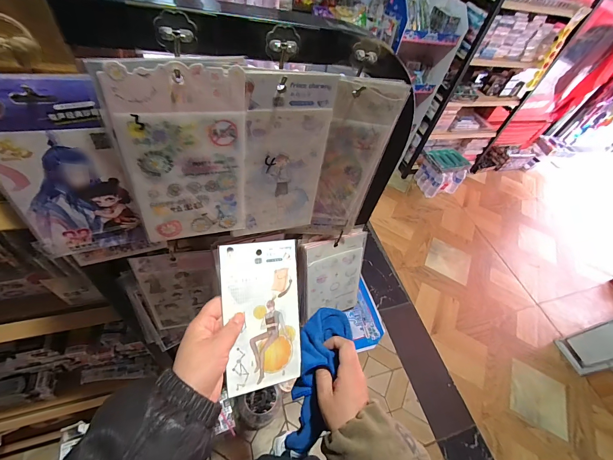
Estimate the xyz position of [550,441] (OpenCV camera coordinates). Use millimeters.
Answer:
(1020, 886, 1223)

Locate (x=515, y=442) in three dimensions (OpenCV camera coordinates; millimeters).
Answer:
(865, 877, 1208)

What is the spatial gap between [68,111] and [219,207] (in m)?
0.14

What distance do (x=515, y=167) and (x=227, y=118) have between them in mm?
2712

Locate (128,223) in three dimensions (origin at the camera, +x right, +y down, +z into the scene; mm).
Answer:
(-181, -7, 297)

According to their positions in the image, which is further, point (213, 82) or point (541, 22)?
point (541, 22)

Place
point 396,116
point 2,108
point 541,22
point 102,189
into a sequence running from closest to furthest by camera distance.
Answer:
point 2,108 → point 102,189 → point 396,116 → point 541,22

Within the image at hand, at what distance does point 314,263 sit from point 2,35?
1.244 ft

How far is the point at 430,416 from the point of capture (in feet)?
4.07

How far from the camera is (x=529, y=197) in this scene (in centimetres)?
208.5

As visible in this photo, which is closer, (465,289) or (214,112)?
(214,112)

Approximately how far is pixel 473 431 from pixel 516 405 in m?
0.25

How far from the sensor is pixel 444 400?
128.1 centimetres

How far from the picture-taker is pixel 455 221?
1918 millimetres

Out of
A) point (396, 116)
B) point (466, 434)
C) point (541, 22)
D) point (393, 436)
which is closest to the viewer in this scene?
point (396, 116)

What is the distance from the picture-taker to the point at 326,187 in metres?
0.36

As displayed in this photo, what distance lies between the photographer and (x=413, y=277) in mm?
1648

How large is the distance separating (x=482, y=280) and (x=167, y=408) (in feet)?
6.04

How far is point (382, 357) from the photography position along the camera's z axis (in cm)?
134.7

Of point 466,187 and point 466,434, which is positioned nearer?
point 466,434

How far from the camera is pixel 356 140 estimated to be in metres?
0.31

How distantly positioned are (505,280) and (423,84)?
1239 mm

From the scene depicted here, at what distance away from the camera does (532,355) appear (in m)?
1.44
